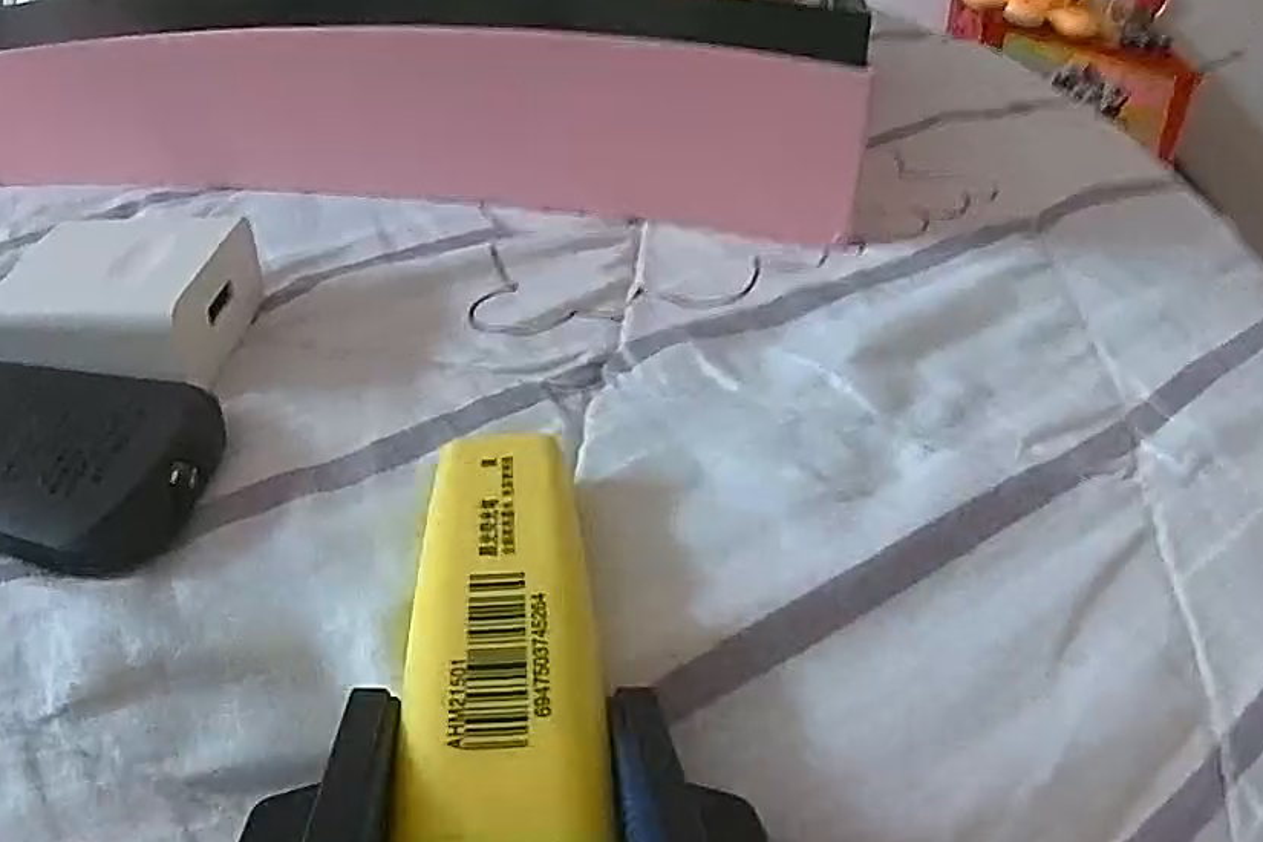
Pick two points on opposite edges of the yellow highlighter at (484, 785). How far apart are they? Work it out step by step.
Actual size: about 2.3 cm
Edges: (395, 785), (611, 785)
Size in pixels = 611 - 395 = 216 px
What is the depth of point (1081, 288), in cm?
19.3
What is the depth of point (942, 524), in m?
0.141
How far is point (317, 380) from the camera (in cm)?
17.6
